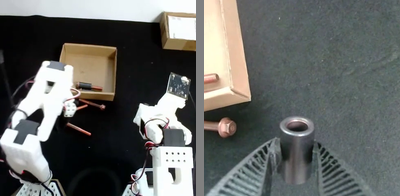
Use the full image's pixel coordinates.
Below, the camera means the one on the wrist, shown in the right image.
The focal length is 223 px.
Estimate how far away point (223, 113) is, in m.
0.248
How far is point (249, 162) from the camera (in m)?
0.109
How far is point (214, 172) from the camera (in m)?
0.240
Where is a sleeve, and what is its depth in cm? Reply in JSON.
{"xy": [297, 157], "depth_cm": 12.6}
